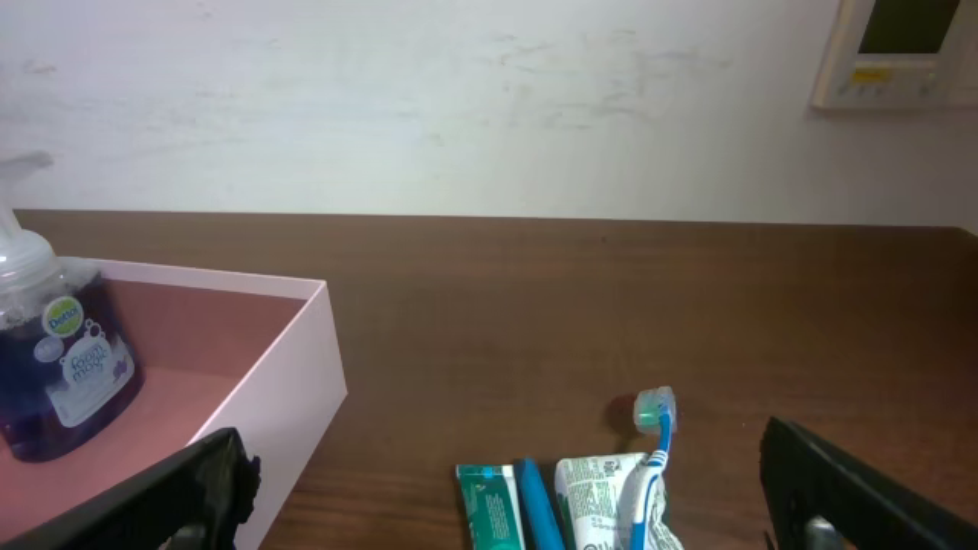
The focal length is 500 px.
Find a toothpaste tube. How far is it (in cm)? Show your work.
Pixel: (486, 482)
Edges: (467, 510), (517, 503)
Size in the image = √((517 - 467)² + (510 - 503)²) = 50 px
Physical size ≈ 2.6 cm
Distance = focal length × physical size / size in the image = 500 × 2.6 / 50 = 26.0 cm
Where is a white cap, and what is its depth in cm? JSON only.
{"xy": [28, 262], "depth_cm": 26.7}
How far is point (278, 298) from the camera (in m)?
0.31
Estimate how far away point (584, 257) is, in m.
0.54
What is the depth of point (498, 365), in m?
0.38
